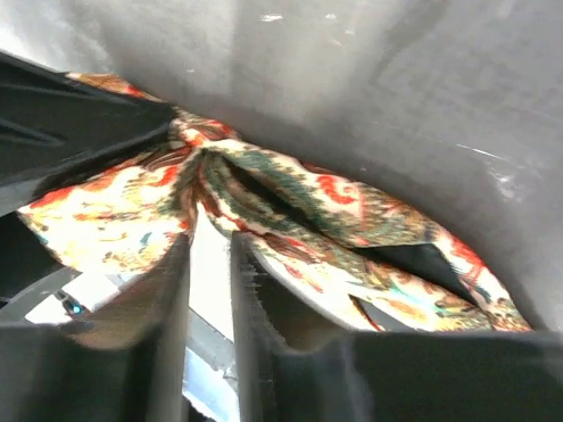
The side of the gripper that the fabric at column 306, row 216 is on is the right.
